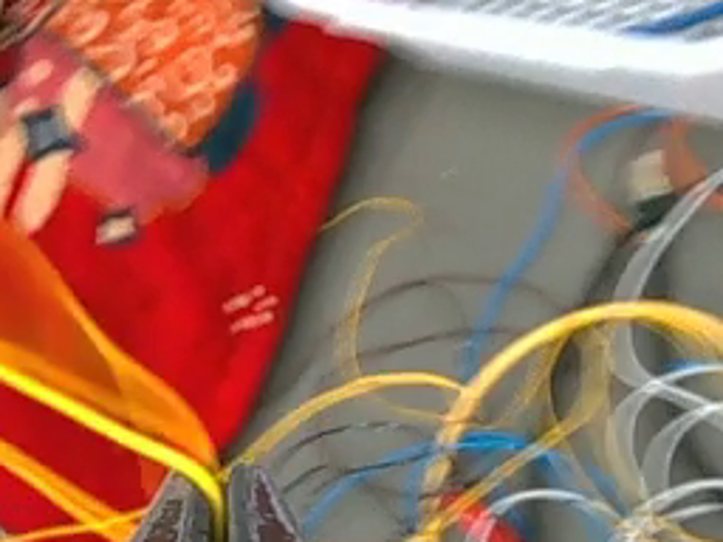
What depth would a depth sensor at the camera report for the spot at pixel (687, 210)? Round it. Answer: 50 cm
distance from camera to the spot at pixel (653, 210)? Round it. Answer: 51 cm
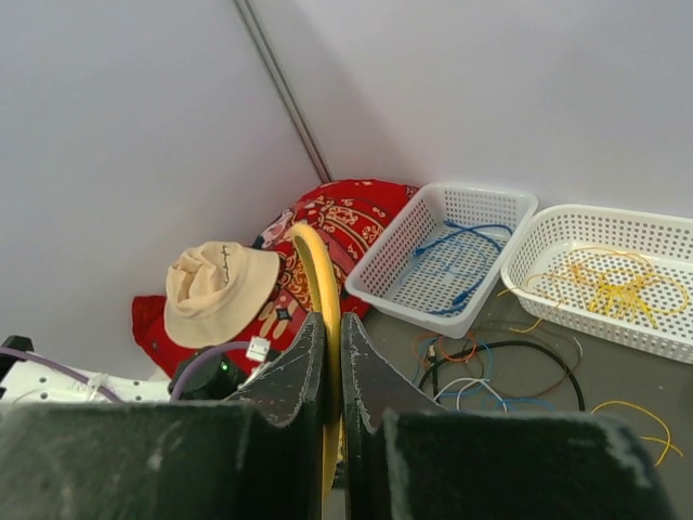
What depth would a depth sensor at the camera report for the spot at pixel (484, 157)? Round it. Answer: 85 cm
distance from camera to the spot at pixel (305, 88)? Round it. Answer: 101 cm
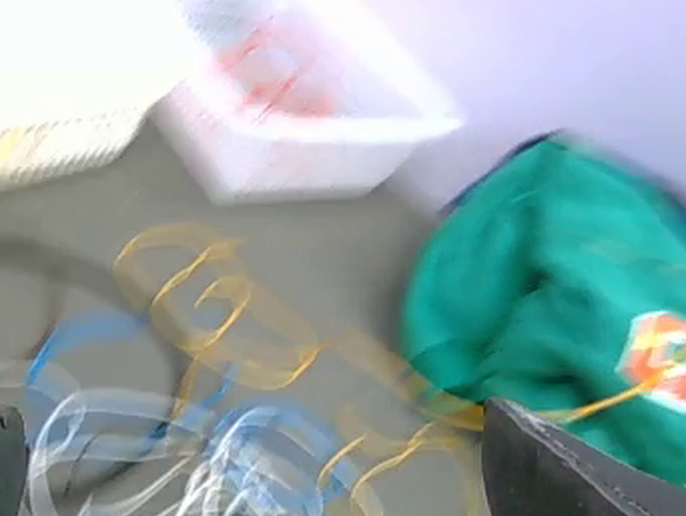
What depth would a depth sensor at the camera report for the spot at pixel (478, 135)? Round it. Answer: 86 cm
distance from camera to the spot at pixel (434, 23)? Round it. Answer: 85 cm
